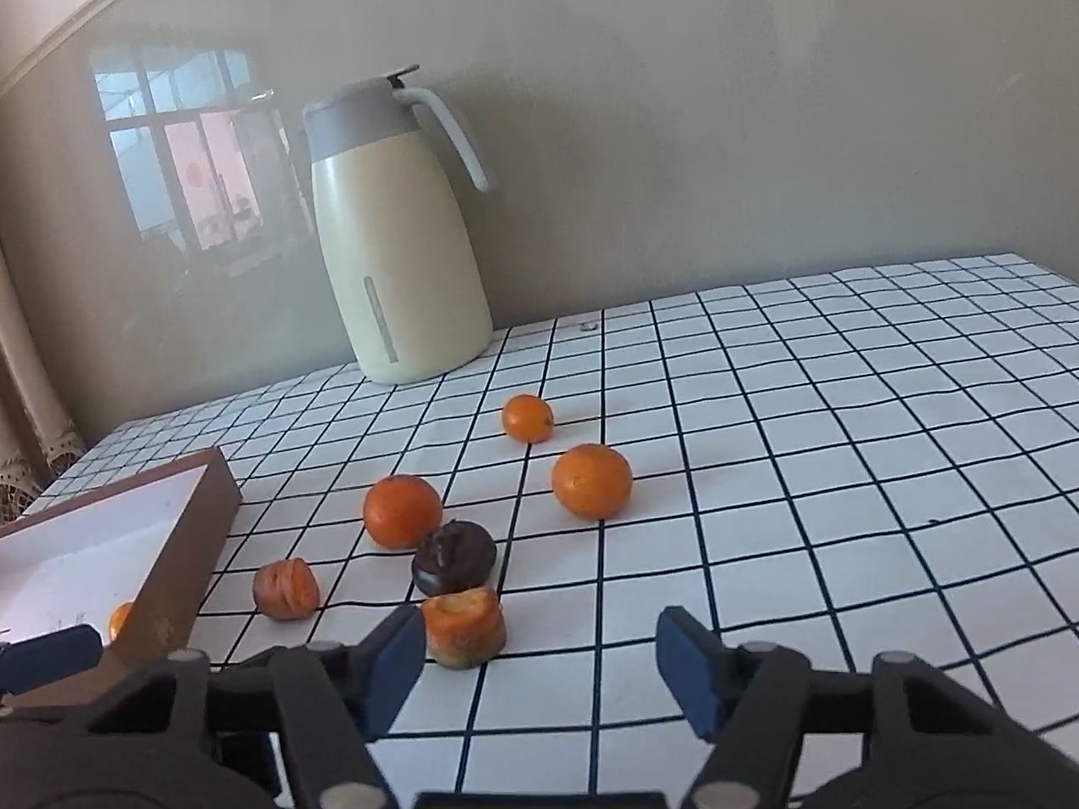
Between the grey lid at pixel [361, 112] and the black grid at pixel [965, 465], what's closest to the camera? The black grid.
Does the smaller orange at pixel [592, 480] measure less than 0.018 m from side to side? No
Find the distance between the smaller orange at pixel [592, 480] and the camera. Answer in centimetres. Close to 30.3 cm.
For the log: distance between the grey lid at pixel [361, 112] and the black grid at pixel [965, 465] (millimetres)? About 498 mm.
